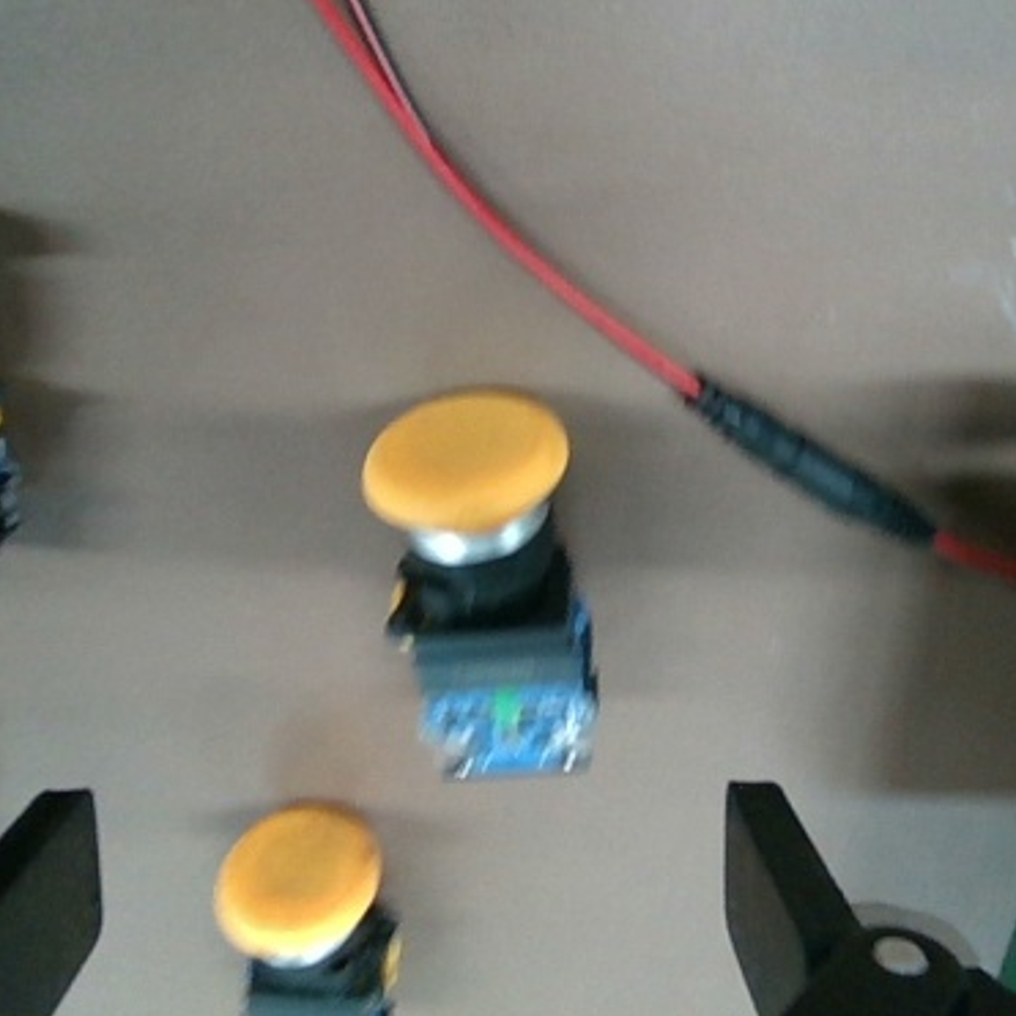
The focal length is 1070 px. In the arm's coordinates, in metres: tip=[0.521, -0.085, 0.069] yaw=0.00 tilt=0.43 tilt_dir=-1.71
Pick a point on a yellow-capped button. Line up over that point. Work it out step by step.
Yellow-capped button: pixel (466, 461)
Where the gripper would land: (446, 599)
Offset right in the image ≈ 0.004 m
Offset up in the image ≈ 0.029 m
Image right, in the arm's axes = (cos(yaw), sin(yaw)) = (cos(0.00), sin(0.00)) = (1.000, 0.000)
Image up, in the arm's axes = (-sin(yaw), cos(yaw)) = (0.000, 1.000)
Move = offset right · image right + offset up · image up = 0.004 · (1.000, 0.000) + 0.029 · (0.000, 1.000) = (0.004, 0.029) m
New position = tip + move = (0.521, -0.085) + (0.004, 0.029) = (0.525, -0.056) m
Length of the move = √(0.004² + 0.029²) = 0.029 m
Lined up to begin with (within 0.02 m)? 0.029 ≥ 0.02, so no
